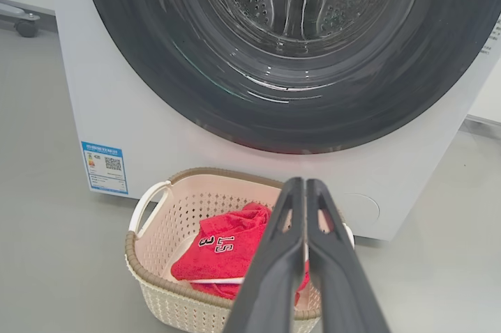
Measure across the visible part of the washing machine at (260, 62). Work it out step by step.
True size ≈ 59.8 cm
Opposite edges: (64, 62), (493, 62)
Apparent size = 493 - 64 = 429 px
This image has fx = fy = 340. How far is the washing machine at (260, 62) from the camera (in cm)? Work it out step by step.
Depth = focal length × true size / apparent size = 340 × 59.8 / 429 = 47.4 cm
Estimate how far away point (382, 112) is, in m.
0.45
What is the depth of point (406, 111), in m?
0.45
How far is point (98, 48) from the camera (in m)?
0.46
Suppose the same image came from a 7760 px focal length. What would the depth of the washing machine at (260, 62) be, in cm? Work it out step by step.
Depth = focal length × true size / apparent size = 7760 × 59.8 / 429 = 1081.7 cm
